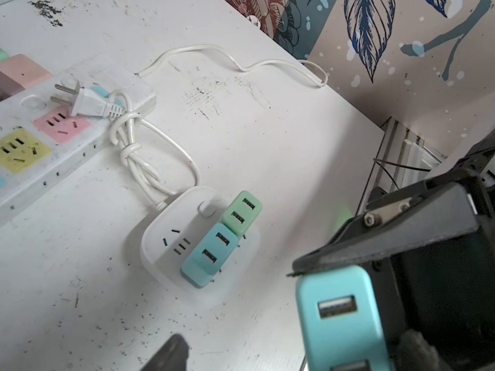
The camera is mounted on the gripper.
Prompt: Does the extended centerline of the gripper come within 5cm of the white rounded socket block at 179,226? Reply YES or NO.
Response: NO

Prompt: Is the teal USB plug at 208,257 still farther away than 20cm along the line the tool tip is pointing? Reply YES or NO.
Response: NO

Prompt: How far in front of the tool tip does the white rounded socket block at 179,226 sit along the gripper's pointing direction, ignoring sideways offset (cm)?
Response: 17.6cm

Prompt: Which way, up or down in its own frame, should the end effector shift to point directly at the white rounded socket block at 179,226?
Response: down

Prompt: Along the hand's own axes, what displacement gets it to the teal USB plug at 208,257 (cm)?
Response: left: 6.5cm, down: 7.2cm and forward: 12.5cm

